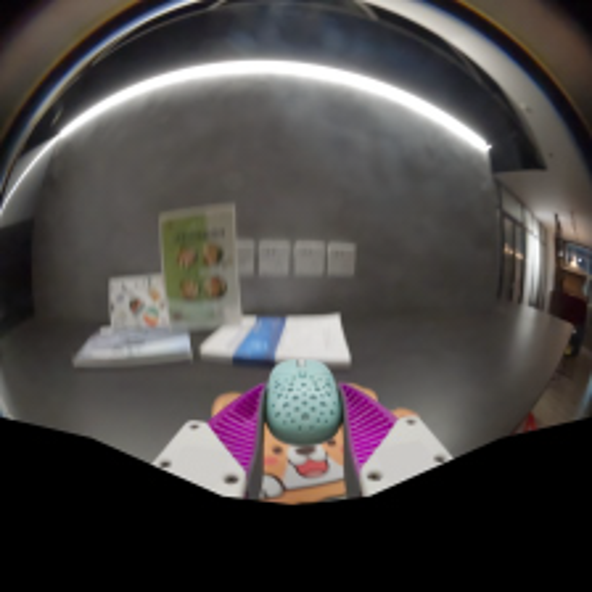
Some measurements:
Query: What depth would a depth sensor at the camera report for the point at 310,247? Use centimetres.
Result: Roughly 67.3 cm.
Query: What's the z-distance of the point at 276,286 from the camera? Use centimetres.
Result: Roughly 67.8 cm.
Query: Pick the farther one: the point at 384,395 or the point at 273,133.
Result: The point at 273,133.
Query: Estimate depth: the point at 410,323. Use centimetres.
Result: Roughly 67.9 cm.
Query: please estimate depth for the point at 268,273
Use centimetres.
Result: Roughly 66.5 cm.
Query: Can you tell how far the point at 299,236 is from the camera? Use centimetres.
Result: Roughly 66.4 cm.
